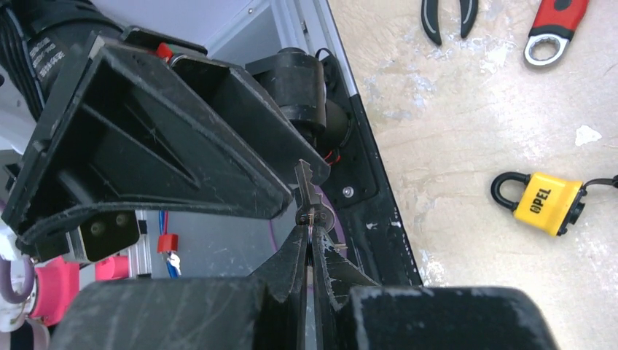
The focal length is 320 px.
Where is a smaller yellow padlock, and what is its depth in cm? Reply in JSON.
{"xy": [548, 208], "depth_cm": 25.6}
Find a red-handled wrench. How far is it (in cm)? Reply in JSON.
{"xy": [557, 16], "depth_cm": 27.7}
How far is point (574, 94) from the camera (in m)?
0.276
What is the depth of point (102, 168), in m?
0.130
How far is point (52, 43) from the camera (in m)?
0.142
